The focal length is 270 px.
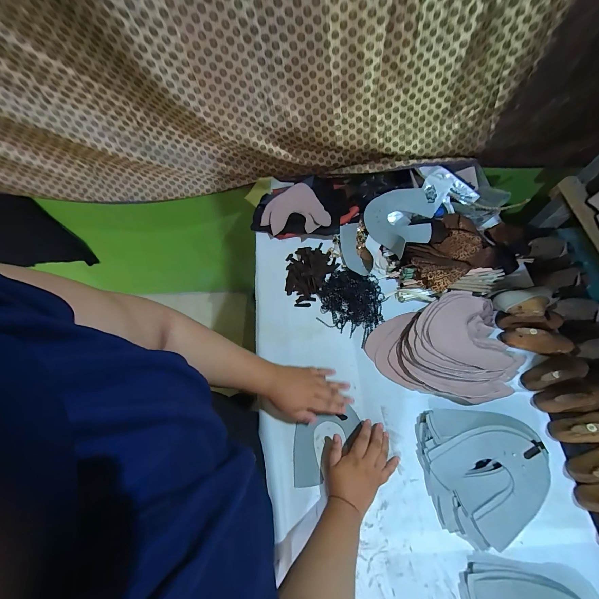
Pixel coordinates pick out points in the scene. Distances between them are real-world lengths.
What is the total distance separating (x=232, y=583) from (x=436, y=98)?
0.900 m

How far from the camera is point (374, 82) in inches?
24.04

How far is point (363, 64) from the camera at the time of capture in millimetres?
580

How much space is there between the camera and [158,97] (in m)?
0.633

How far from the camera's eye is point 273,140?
74.4 centimetres

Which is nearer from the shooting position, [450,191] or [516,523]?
[516,523]

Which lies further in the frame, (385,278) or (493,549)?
(385,278)

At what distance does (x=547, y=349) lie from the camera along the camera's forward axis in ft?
1.890

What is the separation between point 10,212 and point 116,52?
34.05 inches

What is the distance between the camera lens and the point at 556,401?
1.651ft

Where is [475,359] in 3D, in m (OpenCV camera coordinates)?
(0.357, 0.122, 0.542)

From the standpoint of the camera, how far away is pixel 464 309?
597 millimetres

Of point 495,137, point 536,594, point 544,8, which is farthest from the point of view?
point 495,137

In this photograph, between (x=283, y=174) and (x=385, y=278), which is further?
(x=283, y=174)

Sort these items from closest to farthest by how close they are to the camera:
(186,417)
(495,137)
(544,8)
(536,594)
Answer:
1. (186,417)
2. (536,594)
3. (544,8)
4. (495,137)

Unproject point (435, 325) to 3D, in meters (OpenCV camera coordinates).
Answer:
(0.291, 0.056, 0.573)

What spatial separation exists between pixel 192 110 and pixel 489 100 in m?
0.718

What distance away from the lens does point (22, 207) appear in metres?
1.013

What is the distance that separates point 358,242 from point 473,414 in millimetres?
466

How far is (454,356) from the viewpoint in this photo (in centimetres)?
54.3

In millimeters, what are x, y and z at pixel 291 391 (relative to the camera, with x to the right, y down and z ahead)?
(-14, 168, 491)

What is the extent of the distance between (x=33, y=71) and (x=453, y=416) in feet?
3.875

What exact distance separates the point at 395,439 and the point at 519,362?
12.62 inches
